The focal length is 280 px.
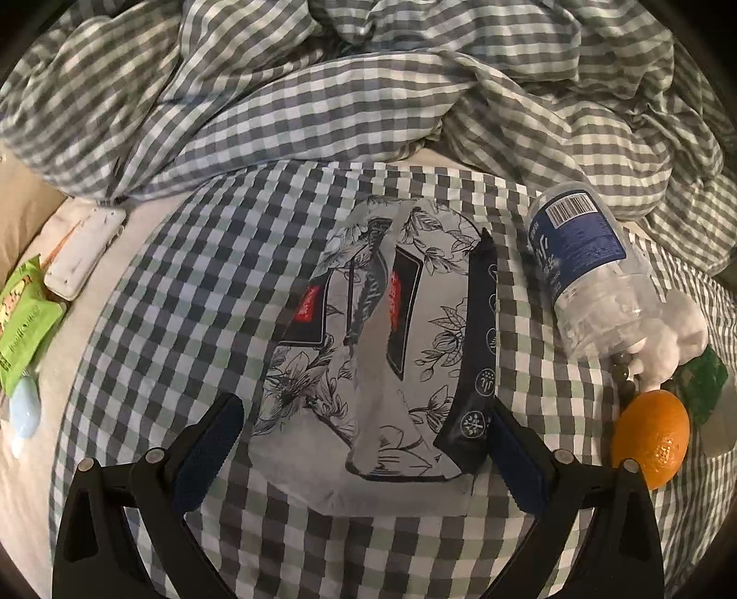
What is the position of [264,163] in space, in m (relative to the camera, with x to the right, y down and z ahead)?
(-0.071, -0.115, 0.185)

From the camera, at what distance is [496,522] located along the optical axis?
0.278ft

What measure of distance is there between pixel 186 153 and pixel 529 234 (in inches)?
10.12

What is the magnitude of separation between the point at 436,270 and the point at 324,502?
0.092 m

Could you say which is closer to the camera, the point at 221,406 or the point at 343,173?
the point at 221,406

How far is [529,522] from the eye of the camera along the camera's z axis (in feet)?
0.270

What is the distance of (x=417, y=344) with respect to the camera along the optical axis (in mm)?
90

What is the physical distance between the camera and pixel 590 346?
0.117m

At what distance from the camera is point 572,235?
0.108 metres

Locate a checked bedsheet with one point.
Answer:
(138, 295)

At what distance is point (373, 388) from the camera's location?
0.076 meters

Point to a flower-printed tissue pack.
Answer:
(383, 341)

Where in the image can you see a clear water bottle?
(590, 272)

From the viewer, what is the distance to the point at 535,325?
0.132 metres

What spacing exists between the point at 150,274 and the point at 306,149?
0.141 meters

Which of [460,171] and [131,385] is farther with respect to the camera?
[460,171]

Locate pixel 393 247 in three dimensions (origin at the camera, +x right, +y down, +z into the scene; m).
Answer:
(0.013, -0.025, 0.103)

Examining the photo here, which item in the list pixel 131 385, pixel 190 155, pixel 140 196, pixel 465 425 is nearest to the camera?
pixel 465 425

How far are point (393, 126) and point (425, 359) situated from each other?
0.175 m

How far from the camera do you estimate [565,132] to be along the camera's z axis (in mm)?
148

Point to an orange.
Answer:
[652,438]
